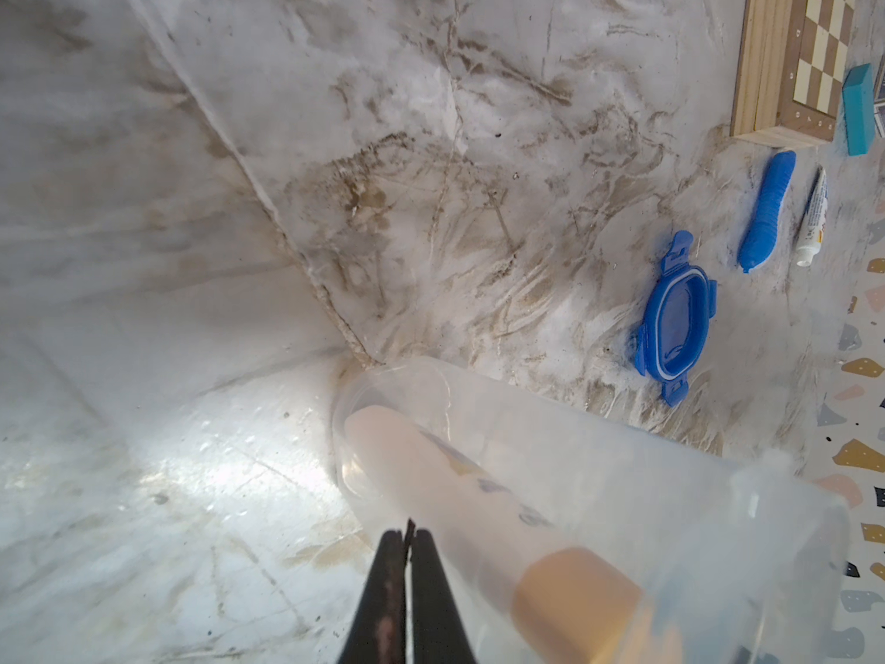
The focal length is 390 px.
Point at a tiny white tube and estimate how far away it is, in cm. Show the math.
Location: (811, 236)
Edges: (802, 266), (826, 179)
Size in pixels = sqrt((826 - 802)**2 + (266 - 179)**2) = 90 px
Actual size ~ 9.7 cm
Depth = focal length * actual size / size in pixels = 390 * 9.7 / 90 = 42.0 cm
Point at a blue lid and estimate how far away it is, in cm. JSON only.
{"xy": [682, 300], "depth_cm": 30.9}
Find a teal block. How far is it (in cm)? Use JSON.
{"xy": [861, 78], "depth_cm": 41.9}
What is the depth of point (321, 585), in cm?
17.9
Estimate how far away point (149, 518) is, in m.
0.138
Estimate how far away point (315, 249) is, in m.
0.153
